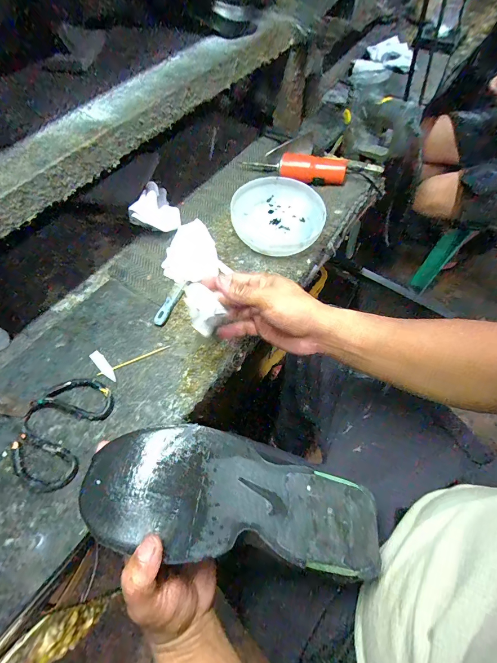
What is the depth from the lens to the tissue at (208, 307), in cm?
36.6
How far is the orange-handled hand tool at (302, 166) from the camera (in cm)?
59.9
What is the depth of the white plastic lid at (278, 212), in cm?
52.9
